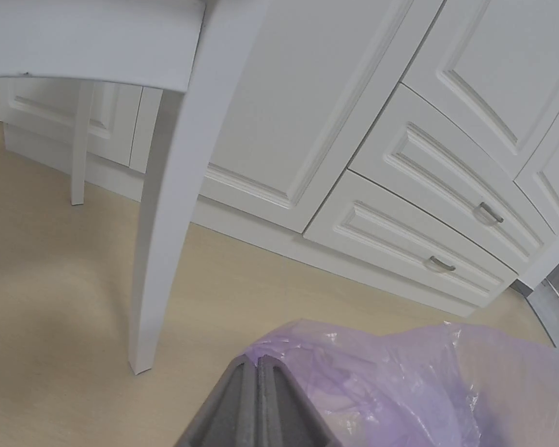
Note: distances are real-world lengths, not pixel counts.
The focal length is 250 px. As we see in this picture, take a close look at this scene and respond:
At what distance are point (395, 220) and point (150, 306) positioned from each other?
0.520m

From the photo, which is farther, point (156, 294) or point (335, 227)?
point (335, 227)

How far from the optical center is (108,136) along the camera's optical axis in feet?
1.377

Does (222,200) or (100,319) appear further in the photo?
(222,200)

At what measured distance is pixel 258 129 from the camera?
1.406 feet

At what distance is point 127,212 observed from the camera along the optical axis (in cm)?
48.2

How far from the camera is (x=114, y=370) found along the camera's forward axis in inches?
10.04

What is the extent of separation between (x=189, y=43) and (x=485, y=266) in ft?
2.917

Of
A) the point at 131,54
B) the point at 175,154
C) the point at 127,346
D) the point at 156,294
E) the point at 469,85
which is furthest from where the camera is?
the point at 469,85

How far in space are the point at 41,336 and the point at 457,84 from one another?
0.773 meters

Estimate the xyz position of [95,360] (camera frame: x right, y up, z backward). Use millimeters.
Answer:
(-240, -181, -250)

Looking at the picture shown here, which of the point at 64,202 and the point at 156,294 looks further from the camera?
the point at 64,202

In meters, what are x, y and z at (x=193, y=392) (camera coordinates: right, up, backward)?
(-0.114, -0.231, -0.287)

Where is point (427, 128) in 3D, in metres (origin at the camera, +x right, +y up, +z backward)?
(0.278, 0.177, -0.421)

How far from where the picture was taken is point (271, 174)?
481mm

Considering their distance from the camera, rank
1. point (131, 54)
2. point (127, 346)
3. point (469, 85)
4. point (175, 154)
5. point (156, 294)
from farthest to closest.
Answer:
point (469, 85) → point (127, 346) → point (156, 294) → point (175, 154) → point (131, 54)

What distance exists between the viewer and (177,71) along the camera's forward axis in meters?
0.086

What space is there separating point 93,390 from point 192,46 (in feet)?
1.202

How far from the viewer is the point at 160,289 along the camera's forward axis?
0.178m

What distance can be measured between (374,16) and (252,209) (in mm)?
419

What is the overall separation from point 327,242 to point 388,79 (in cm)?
35.9

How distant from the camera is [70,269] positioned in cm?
32.3

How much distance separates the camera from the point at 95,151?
0.435m
